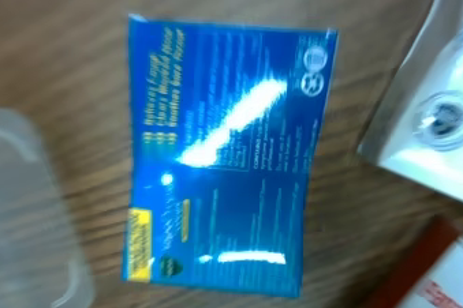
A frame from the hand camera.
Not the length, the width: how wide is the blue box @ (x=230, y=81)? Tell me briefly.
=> Maybe 73 mm.
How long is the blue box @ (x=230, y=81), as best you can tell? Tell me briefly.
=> close to 109 mm
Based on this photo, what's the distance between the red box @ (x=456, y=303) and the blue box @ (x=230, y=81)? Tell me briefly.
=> About 132 mm apart.
